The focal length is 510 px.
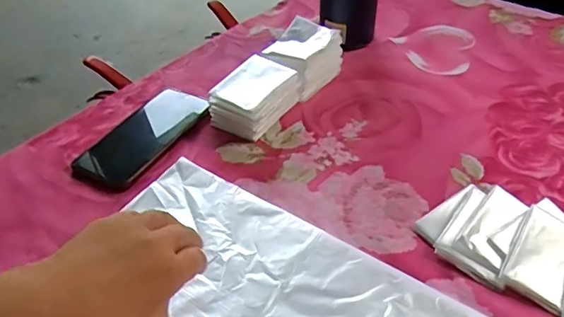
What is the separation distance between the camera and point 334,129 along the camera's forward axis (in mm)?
562

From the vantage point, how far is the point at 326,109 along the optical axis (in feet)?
1.927

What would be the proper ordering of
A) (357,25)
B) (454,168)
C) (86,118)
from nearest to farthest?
(454,168), (86,118), (357,25)

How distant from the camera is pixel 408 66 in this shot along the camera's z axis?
2.128 ft

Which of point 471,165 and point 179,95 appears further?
point 179,95

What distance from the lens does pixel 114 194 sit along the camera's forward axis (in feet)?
1.648

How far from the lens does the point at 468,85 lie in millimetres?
614

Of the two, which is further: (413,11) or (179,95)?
(413,11)

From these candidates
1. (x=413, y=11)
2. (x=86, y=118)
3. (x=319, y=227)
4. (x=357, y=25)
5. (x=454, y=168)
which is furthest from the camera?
(x=413, y=11)

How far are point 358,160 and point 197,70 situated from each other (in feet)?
0.842

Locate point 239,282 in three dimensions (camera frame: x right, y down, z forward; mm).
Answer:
(-35, 103, 419)

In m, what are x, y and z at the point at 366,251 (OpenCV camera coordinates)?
(0.075, 0.082, 0.446)

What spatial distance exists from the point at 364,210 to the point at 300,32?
0.253 metres

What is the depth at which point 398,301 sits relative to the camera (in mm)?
401

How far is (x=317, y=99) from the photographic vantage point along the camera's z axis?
60.5 centimetres

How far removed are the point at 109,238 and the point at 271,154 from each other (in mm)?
266

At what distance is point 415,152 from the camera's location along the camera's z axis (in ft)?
1.758

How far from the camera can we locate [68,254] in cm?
28.6

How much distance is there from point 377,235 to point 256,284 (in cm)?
11.8

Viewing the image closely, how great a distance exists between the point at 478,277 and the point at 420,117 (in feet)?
0.704

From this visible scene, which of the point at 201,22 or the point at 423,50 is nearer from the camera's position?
the point at 423,50

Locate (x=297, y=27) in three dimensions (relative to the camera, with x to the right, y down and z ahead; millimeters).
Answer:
(19, -160, 620)

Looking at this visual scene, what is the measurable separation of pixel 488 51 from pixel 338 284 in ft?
1.368
